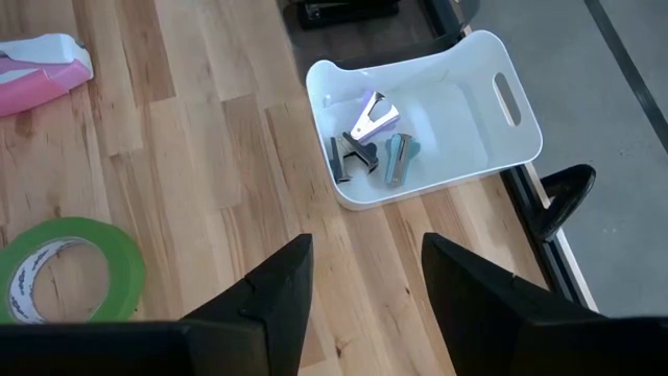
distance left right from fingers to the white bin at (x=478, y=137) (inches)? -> Around 5.7 in right.
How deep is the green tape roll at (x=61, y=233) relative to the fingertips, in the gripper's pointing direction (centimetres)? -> Roughly 17.6 cm.
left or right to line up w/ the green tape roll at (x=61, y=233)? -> The green tape roll at (x=61, y=233)? left.
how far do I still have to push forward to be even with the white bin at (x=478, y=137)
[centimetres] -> About 28.2 cm, forward only.
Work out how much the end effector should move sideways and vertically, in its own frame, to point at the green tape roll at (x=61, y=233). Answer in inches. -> Go 10.5 in left and 3.6 in down.
